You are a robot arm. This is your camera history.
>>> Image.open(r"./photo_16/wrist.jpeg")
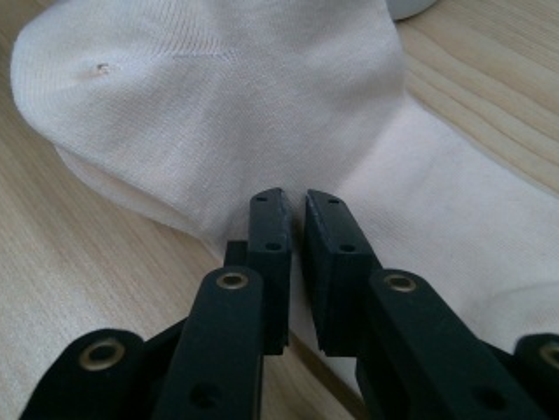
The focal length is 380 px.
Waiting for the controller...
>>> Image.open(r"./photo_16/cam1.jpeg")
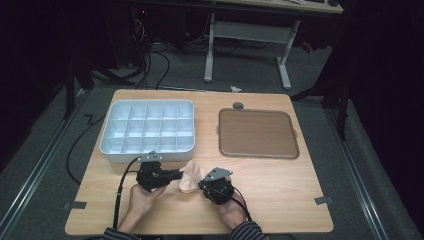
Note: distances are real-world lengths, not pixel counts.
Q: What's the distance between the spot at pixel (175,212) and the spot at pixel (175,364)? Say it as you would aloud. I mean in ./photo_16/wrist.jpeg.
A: Five centimetres
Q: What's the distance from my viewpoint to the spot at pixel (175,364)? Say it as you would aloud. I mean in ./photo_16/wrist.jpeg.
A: Five centimetres
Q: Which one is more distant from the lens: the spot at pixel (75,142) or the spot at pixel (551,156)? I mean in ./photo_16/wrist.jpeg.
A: The spot at pixel (551,156)
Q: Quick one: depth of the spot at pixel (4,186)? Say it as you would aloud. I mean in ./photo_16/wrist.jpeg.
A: Twelve centimetres
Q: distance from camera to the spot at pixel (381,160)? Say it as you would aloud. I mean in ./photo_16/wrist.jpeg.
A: Eleven centimetres
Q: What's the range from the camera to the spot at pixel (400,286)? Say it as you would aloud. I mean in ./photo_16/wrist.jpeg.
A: Seven centimetres
